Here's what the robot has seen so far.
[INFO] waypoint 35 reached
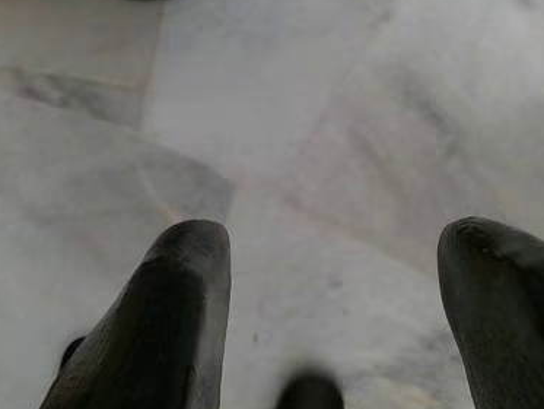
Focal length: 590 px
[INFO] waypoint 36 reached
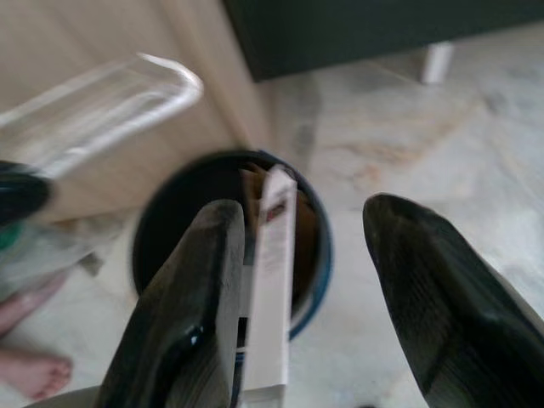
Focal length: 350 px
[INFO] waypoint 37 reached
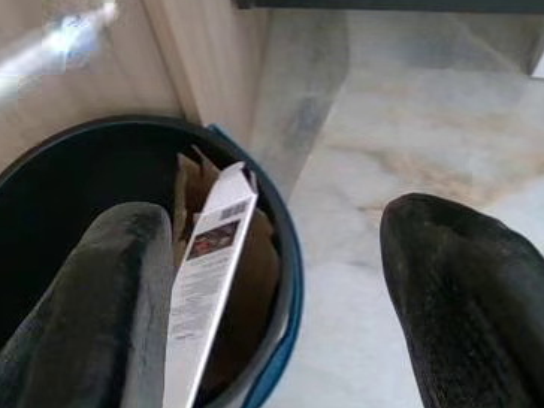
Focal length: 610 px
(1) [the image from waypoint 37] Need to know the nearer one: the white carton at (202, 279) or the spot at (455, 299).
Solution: the spot at (455, 299)
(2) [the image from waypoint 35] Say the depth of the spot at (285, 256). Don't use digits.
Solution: twenty-five inches
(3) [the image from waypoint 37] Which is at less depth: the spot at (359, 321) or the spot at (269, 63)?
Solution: the spot at (359, 321)
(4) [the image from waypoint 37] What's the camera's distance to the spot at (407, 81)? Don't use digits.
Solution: thirty-two inches
